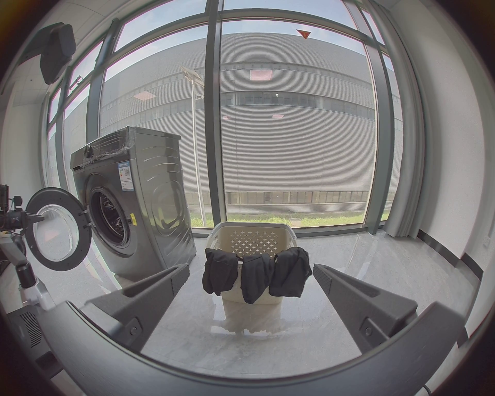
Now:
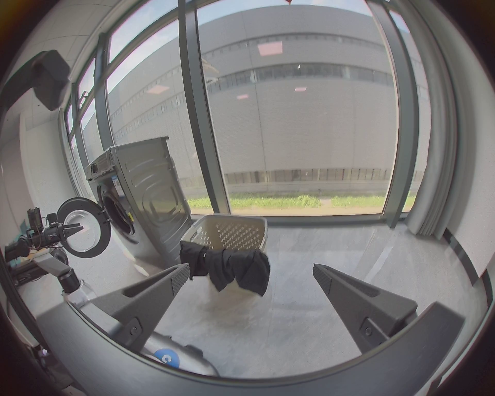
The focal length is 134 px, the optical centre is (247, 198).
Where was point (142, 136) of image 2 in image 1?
hidden
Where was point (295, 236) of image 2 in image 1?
hidden
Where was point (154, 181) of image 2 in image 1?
[164, 180]
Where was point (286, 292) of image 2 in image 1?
[306, 295]
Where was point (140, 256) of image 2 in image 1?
[127, 273]
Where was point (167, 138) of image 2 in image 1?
[179, 137]
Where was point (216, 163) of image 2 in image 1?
[221, 173]
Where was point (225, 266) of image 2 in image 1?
[268, 270]
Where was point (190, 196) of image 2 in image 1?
hidden
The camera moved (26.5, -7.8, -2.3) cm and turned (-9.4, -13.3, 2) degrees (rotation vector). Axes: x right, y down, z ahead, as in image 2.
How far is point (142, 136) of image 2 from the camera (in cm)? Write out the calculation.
In image 1: hidden, so can't triangulate
Depth by eye ≈ 106.7 cm
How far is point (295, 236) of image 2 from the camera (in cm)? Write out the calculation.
In image 1: hidden, so can't triangulate
Depth by eye ≈ 95.6 cm
